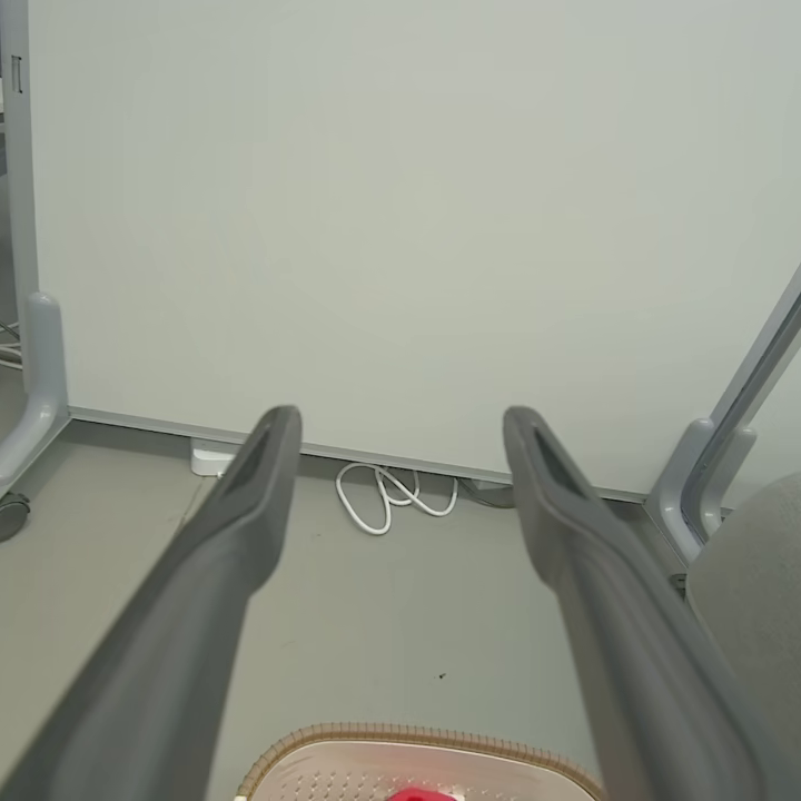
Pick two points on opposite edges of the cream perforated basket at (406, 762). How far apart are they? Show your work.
Actual span ≈ 23.6 cm
Edge pixels: (256, 762), (569, 762)
Apparent span = 569 - 256 = 313 px
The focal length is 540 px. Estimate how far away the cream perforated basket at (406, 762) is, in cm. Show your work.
Depth = focal length × actual span / apparent span = 540 × 23.6 / 313 = 40.7 cm
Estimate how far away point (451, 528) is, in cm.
83.9
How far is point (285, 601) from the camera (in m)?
0.66
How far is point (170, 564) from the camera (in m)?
0.07
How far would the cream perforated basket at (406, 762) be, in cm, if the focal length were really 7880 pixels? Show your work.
Depth = focal length × actual span / apparent span = 7880 × 23.6 / 313 = 594.1 cm
